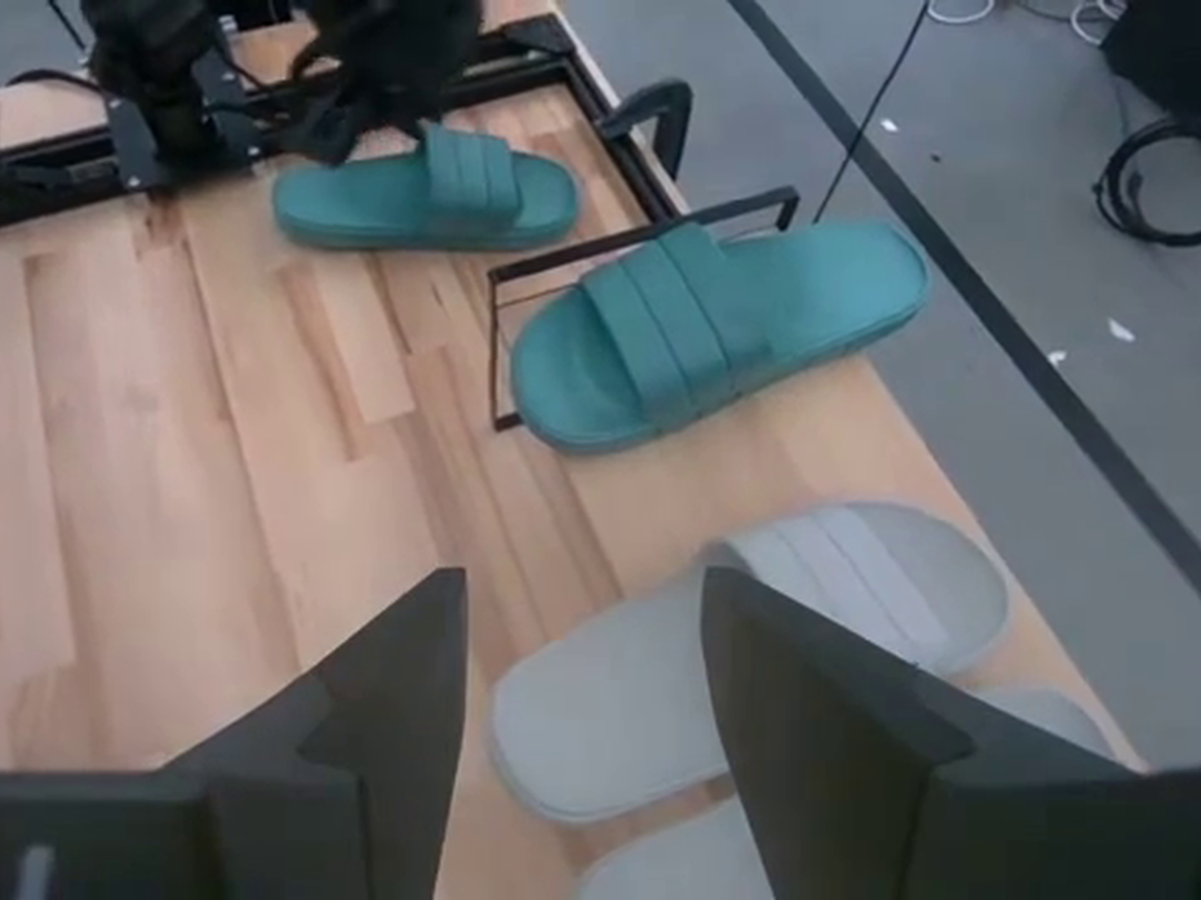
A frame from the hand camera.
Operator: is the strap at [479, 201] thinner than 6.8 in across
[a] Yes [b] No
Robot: a
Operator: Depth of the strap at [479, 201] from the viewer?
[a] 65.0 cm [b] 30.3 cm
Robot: a
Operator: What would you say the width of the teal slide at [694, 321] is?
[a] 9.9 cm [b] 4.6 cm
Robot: a
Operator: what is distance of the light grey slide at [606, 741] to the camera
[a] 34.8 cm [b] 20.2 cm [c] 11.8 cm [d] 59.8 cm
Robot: a
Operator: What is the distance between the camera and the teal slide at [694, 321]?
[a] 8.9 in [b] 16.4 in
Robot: b
